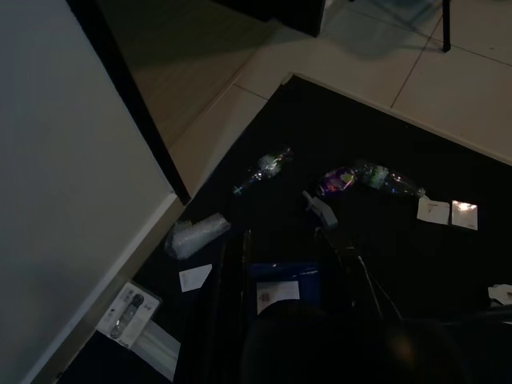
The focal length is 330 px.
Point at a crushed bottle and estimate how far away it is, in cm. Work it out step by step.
Pixel: (269, 166)
Endpoints: (233, 190), (291, 151)
Apparent span = √((291 - 233)² + (190 - 151)²) = 70 px
Physical span ≈ 19.6 cm
Distance = focal length · physical span / apparent span = 330 · 19.6 / 70 = 92.4 cm
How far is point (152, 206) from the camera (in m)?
0.756
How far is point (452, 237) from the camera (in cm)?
82.3
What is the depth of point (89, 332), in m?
0.745
